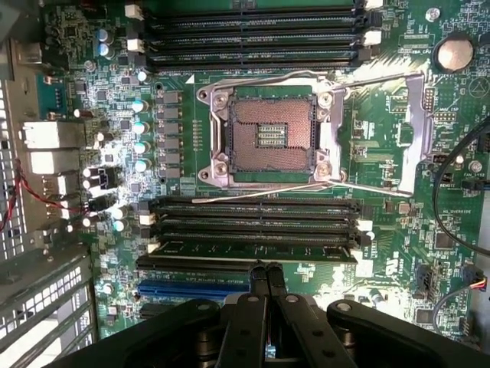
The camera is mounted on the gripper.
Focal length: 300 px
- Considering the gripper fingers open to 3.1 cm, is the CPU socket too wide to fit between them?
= Yes.
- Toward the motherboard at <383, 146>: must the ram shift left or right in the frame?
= right
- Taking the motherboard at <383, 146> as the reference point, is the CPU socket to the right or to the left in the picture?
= left
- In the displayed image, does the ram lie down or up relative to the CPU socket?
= down
